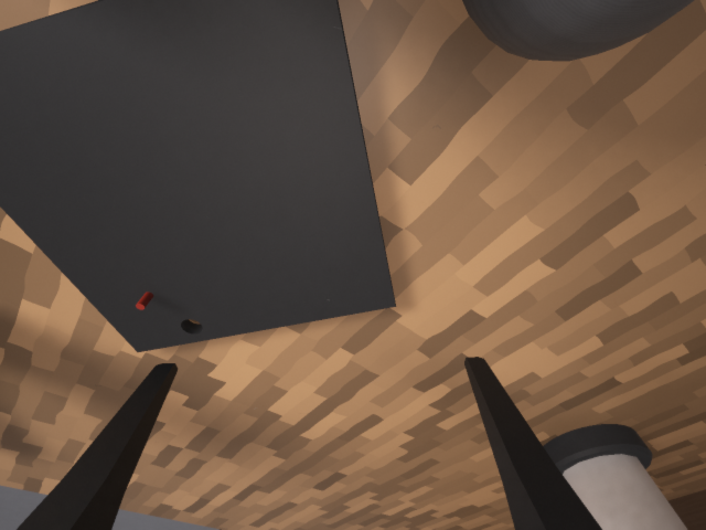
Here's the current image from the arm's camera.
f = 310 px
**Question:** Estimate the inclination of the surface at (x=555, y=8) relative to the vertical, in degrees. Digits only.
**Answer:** 40

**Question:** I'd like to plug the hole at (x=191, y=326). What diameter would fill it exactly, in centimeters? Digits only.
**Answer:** 1.2

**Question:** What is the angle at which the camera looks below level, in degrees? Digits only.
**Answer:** 55

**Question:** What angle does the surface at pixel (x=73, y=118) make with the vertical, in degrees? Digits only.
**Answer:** 90

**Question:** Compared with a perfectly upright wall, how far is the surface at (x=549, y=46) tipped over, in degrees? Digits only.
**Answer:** 22

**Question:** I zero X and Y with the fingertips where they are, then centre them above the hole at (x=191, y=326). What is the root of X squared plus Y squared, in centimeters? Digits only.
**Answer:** 9.0

